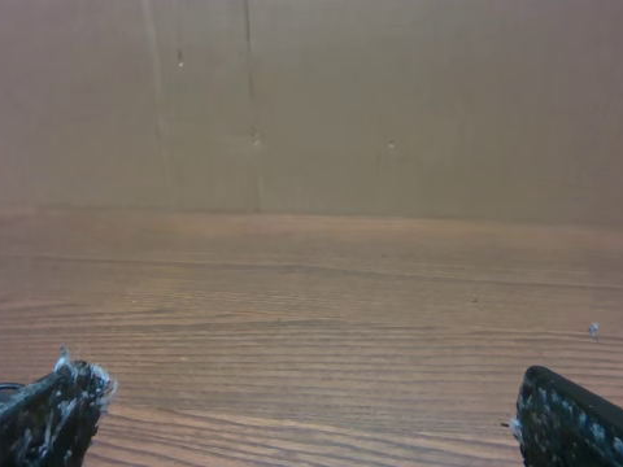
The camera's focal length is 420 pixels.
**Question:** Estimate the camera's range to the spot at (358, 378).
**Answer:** 13.5 in

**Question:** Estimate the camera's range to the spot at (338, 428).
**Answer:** 11.8 in

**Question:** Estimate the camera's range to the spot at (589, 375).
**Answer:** 13.2 in

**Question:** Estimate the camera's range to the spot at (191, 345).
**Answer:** 15.1 in

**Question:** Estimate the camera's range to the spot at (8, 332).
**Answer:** 16.0 in

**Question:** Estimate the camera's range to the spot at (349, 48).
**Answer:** 21.4 in

